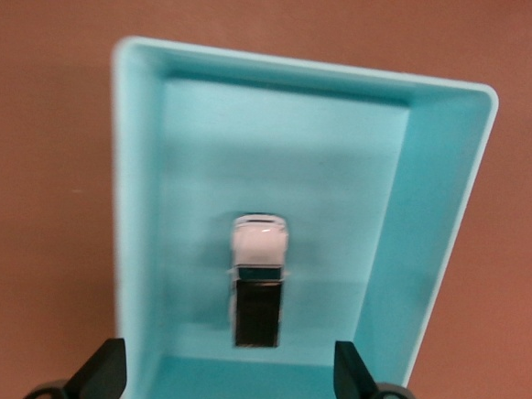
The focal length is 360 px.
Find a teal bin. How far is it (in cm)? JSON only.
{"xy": [365, 156], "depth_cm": 33.1}
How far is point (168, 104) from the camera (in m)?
0.31
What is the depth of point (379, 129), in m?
0.32
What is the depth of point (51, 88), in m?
0.30
